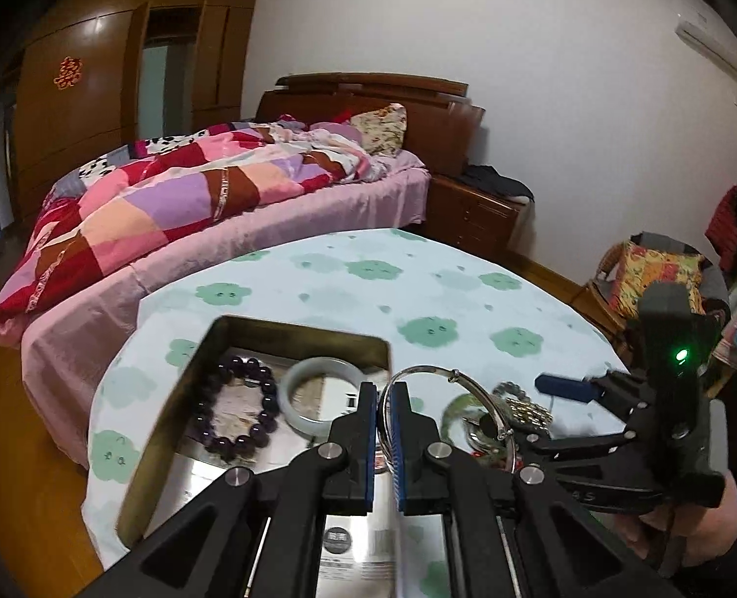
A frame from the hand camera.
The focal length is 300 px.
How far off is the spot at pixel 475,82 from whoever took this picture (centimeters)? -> 144.8 centimeters
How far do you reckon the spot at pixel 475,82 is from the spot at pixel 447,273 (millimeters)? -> 1783 millimeters
